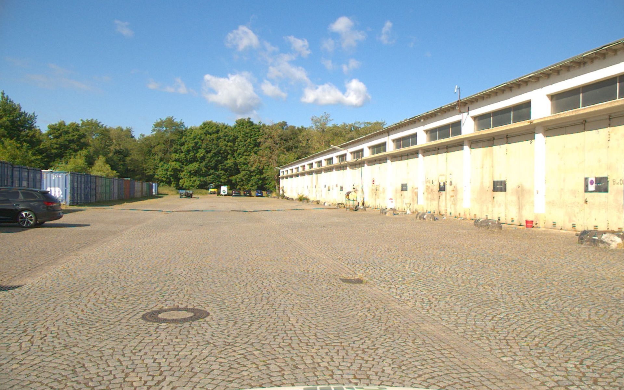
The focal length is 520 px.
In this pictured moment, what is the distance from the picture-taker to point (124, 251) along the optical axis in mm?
13247

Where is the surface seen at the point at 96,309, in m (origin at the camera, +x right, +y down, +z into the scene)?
(-2.77, 1.41, 6.58)

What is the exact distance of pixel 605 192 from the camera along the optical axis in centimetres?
1682

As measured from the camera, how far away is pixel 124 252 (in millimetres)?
13069

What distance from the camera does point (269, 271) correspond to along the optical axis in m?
10.00

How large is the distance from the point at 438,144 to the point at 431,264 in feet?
62.3

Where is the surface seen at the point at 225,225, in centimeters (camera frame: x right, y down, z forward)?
(-392, 138, 2236)

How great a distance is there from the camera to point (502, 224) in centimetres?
1901

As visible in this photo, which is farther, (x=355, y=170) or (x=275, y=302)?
(x=355, y=170)

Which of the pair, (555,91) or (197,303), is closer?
(197,303)

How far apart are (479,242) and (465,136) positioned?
11.3 m

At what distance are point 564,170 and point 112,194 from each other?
169 ft

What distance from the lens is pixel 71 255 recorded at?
12873 mm

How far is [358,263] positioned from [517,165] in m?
12.9

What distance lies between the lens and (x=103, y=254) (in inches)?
497

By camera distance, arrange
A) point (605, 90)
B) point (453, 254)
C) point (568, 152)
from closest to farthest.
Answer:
point (453, 254), point (605, 90), point (568, 152)

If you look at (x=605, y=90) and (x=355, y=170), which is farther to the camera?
(x=355, y=170)

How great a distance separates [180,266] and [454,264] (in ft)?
18.3

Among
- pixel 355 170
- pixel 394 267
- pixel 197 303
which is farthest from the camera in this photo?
pixel 355 170

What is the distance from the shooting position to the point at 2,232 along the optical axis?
17.8 metres

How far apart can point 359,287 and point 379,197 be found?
3178cm

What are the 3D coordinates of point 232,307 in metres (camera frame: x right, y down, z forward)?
(-1.10, 1.43, 6.83)

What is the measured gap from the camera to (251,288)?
8.16 metres
